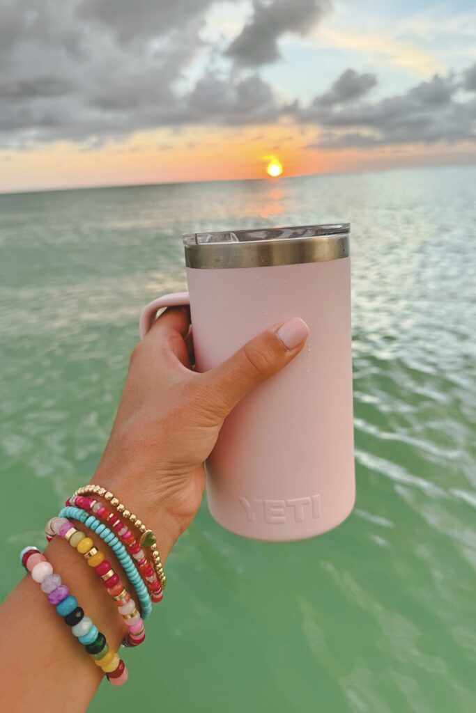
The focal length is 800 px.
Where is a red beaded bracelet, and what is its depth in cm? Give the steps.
Position in the image: (124, 539)
Endpoints: (80, 495), (162, 597)
Size in pixels = √((162 - 80)² + (597 - 495)²) = 131 px
Real size ≈ 6.6 cm
Distance from the camera = focal length · real size / size in pixels = 800 · 6.6 / 131 = 40.3 cm
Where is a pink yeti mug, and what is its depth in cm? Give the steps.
Position in the image: (299, 402)
Endpoints: (263, 230), (293, 538)
Size in pixels = √((293 - 263)² + (538 - 230)²) = 309 px
Real size ≈ 16.7 cm
Distance from the camera = focal length · real size / size in pixels = 800 · 16.7 / 309 = 43.2 cm
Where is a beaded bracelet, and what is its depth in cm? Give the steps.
Position in the image: (74, 615)
Endpoints: (24, 548), (124, 682)
Size in pixels = √((124 - 24)² + (682 - 548)²) = 167 px
Real size ≈ 8.0 cm
Distance from the camera = focal length · real size / size in pixels = 800 · 8.0 / 167 = 38.3 cm
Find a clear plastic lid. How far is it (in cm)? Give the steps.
Position in the image: (265, 234)
Endpoints: (183, 240), (349, 229)
Size in pixels = √((349 - 183)² + (240 - 229)²) = 166 px
Real size ≈ 8.7 cm
Distance from the camera = focal length · real size / size in pixels = 800 · 8.7 / 166 = 41.9 cm
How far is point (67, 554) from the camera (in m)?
0.398
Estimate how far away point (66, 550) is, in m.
0.400
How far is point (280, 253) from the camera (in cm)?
40.0
